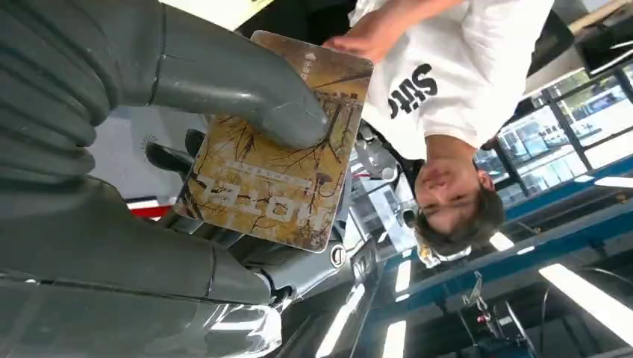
* **larger camera distance the surface at 547,245 or the surface at 158,137:** The surface at 547,245.
* **real distance the surface at 579,227 to the surface at 415,295:** 6.2 ft.
* **straight-line distance the surface at 557,235 to the surface at 158,137:** 12.9 ft.
* **the surface at 519,267 depth estimate:** 11.6 ft.
* **the surface at 579,227 depth (from camera):** 11.0 ft.
* **range to the surface at 415,295:** 12.9 ft.
* **real distance the surface at 547,245 to the surface at 566,233:** 0.7 ft.
* **the surface at 566,233 camera range:** 11.2 ft.
